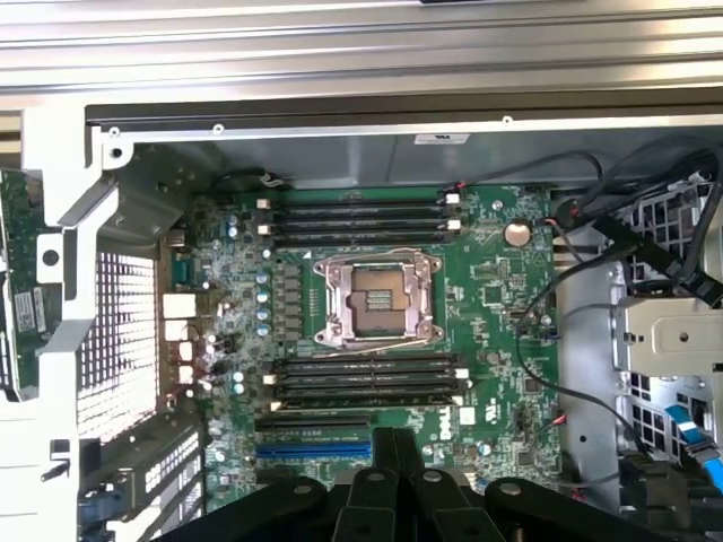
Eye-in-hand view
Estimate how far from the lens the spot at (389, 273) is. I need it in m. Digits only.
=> 0.356
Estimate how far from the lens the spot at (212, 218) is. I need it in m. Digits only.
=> 0.361
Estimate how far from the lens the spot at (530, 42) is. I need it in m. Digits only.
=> 0.389
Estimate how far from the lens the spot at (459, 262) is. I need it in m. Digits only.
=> 0.358
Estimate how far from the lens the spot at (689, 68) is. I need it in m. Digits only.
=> 0.385
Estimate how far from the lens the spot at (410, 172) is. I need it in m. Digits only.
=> 0.316
